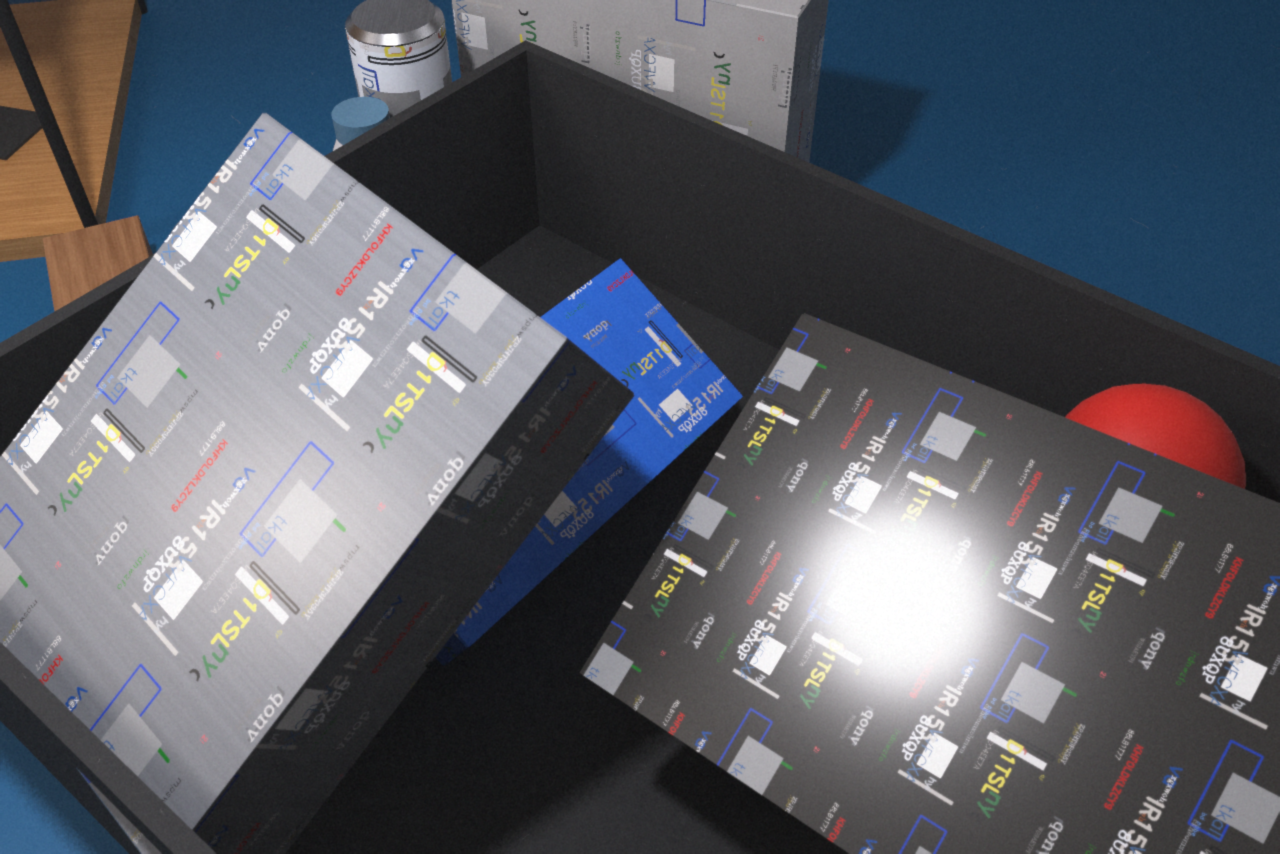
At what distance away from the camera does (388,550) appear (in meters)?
0.369

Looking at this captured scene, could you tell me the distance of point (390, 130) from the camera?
0.597 m

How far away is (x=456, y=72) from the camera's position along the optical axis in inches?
33.96

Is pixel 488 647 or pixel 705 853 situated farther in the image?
pixel 488 647

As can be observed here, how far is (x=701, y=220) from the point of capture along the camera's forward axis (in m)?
0.638

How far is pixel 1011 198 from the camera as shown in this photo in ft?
2.486

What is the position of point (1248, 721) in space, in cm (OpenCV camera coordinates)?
(17.2, 8.3, 34.0)

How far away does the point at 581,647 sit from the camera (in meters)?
0.526

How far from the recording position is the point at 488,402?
1.215 ft

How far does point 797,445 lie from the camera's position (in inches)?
16.92

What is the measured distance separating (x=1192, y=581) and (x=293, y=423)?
286mm

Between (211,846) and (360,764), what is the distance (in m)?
0.110

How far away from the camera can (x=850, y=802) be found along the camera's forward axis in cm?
37.3

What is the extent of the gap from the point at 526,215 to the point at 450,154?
0.088m

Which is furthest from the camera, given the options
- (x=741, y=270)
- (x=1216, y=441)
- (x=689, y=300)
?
(x=689, y=300)

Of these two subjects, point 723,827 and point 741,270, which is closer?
point 723,827

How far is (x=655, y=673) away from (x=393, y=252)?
0.169 m

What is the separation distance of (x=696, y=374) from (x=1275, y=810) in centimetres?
30.1

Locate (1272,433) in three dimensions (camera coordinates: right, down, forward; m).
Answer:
(0.258, 0.003, 0.490)

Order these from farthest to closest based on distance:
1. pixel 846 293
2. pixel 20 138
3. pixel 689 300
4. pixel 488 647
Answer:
1. pixel 20 138
2. pixel 689 300
3. pixel 846 293
4. pixel 488 647

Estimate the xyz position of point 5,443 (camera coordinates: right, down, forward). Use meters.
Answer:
(-0.266, 0.007, 0.504)

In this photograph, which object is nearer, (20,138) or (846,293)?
(846,293)

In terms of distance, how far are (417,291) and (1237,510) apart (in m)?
0.264
